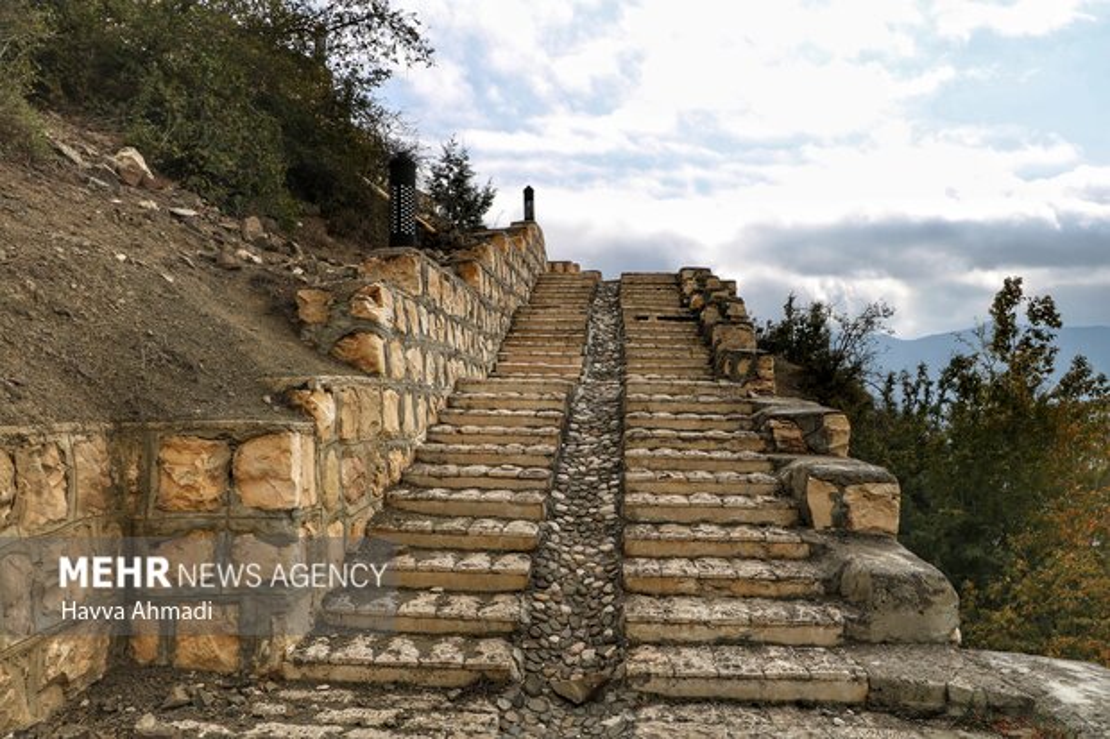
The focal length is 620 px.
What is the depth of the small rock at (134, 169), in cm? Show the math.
Endpoints: (122, 147), (145, 186)
Actual size ≈ 32.7 cm
Apparent size = √((145 − 122)² + (186 − 147)²) = 45 px
Depth = focal length × actual size / apparent size = 620 × 32.7 / 45 = 450.5 cm
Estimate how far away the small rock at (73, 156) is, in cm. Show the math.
Endpoints: (52, 142), (88, 167)
Actual size ≈ 30.1 cm
Apparent size = √((88 − 52)² + (167 − 142)²) = 44 px
Depth = focal length × actual size / apparent size = 620 × 30.1 / 44 = 424.1 cm
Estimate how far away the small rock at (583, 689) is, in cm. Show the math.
Endpoints: (551, 688), (608, 679)
Actual size ≈ 25.7 cm
Apparent size = √((608 − 551)² + (688 − 679)²) = 58 px
Depth = focal length × actual size / apparent size = 620 × 25.7 / 58 = 274.7 cm
